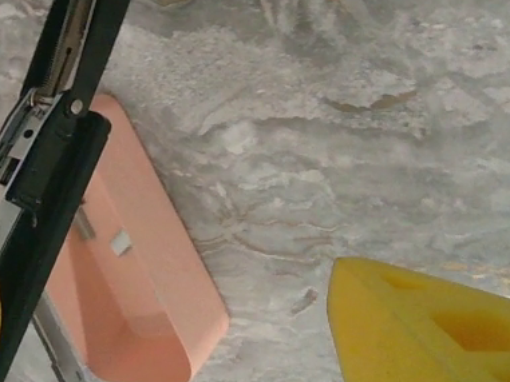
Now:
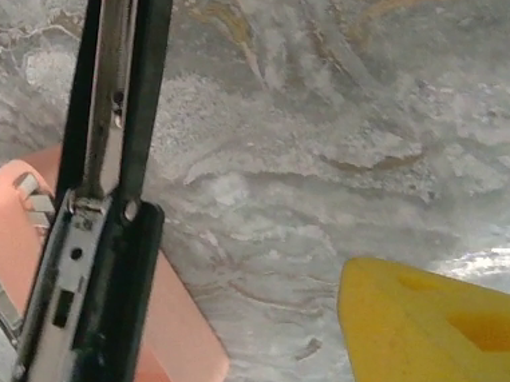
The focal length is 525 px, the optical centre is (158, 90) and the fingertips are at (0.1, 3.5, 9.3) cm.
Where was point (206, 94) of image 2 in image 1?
[224, 44]
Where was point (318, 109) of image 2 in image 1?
[323, 52]
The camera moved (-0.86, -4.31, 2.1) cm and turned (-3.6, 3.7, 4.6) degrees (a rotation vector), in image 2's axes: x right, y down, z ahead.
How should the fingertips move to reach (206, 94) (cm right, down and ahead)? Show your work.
In image 1: (224, 44)
Lens distortion: small
With the camera's turn undone = (224, 44) rotated by (3.6, -3.7, -4.6) degrees = (185, 7)
Disparity in y = 7 - 94 = -87 px
Pixels from centre = 7 - 90 = -83 px
Depth = (focal length × move down - pixels from centre × move ahead) / disparity = (525 × (-4.31) - (-83) × 2.1) / (-87) = (-2262.75 - (-174.3)) / (-87) = -2088.45 / (-87) = 24.0 cm
Right of the camera = (x - centre x) × depth / focal length = (206 - 158) × 24.0 / 525 = 2.2 cm
Down from the camera = (y - centre y) × depth / focal length = (94 - 90) × 24.0 / 525 = 0.2 cm
Offset = (right, down, depth) - fingertips = (2.2, 0.2, 24.0) - (0.1, 3.5, 9.3) = (2.1, -3.3, 14.7) cm
Between the fingers? no
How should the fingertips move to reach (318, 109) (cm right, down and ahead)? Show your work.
In image 1: (323, 52)
Lens distortion: small
With the camera's turn undone = (323, 52) rotated by (3.6, -3.7, -4.6) degrees = (283, 8)
Disparity in y = 8 - 109 = -101 px
Pixels from centre = 8 - 90 = -82 px
Depth = (focal length × move down - pixels from centre × move ahead) / disparity = (525 × (-4.31) - (-82) × 2.1) / (-101) = (-2262.75 - (-172.2)) / (-101) = -2090.55 / (-101) = 20.7 cm
Right of the camera = (x - centre x) × depth / focal length = (318 - 158) × 20.7 / 525 = 6.3 cm
Down from the camera = (y - centre y) × depth / focal length = (109 - 90) × 20.7 / 525 = 0.7 cm
Offset = (right, down, depth) - fingertips = (6.3, 0.7, 20.7) - (0.1, 3.5, 9.3) = (6.2, -2.8, 11.4) cm
Between the fingers? no
